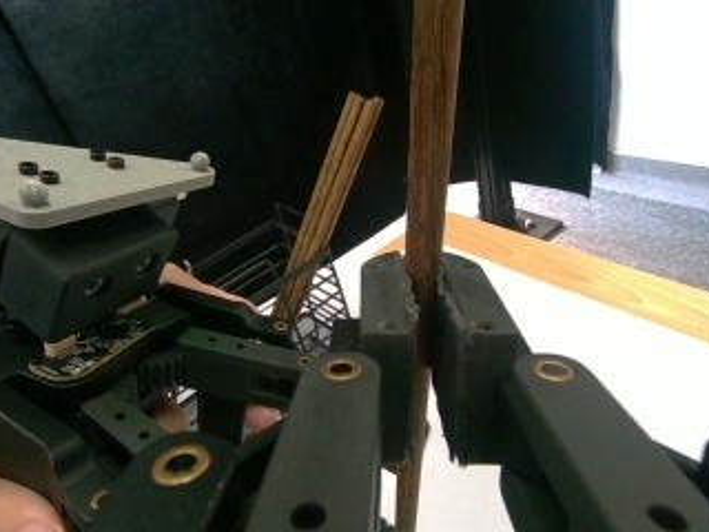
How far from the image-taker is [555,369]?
6.9 cm

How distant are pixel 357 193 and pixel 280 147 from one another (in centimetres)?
32.0

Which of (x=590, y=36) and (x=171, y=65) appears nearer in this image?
(x=171, y=65)

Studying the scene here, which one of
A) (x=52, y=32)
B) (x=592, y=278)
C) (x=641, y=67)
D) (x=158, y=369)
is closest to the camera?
(x=158, y=369)

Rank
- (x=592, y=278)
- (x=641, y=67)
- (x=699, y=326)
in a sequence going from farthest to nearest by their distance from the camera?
(x=641, y=67) → (x=592, y=278) → (x=699, y=326)

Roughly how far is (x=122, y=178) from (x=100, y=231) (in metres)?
0.018

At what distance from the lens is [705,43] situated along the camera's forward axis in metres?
1.373

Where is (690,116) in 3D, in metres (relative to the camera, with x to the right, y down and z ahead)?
(1.091, -0.486, 1.504)

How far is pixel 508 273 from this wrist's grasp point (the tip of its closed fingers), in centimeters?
38.5

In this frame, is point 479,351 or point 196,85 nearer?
point 479,351

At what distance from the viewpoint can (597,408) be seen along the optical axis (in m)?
0.059

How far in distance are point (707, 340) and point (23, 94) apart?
112.3 centimetres

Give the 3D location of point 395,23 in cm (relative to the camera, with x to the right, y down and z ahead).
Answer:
(11.2, -65.6, 129.1)

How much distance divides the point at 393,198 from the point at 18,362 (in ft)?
4.750

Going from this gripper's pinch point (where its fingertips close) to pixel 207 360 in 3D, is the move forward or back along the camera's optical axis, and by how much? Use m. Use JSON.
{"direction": "forward", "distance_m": 0.056}

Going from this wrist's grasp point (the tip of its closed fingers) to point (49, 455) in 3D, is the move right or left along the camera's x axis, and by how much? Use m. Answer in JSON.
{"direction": "left", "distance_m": 0.088}

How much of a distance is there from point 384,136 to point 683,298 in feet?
3.617

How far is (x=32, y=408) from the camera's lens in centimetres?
13.2

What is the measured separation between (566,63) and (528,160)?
0.311m

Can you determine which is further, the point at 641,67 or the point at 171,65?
the point at 641,67

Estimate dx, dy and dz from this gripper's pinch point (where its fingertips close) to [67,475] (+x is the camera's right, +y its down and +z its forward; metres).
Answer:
(-0.085, 0.044, 0.010)

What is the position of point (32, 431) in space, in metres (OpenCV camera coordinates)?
(-0.082, 0.042, 0.125)

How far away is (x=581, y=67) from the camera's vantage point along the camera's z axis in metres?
1.180

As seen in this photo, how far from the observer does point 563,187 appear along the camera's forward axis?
1404mm

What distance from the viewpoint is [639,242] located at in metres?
1.441

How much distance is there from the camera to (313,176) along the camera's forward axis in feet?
4.269

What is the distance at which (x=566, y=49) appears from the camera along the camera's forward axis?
1.179 m
